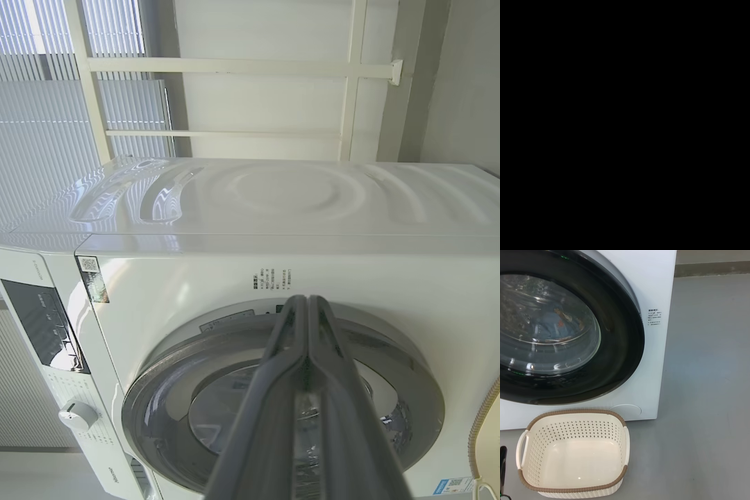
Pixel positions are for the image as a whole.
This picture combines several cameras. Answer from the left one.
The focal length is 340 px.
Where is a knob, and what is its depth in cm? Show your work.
Pixel: (77, 415)
Edges: (65, 405), (91, 426)
Size in pixels = sqrt((91 - 65)^2 + (426 - 405)^2) = 33 px
Physical size: about 5.0 cm
Depth = focal length * physical size / size in pixels = 340 * 5.0 / 33 = 51.5 cm
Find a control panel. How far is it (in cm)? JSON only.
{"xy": [36, 319], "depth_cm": 42.4}
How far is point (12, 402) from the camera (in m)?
1.618
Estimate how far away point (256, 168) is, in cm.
62.3
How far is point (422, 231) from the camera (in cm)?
43.2
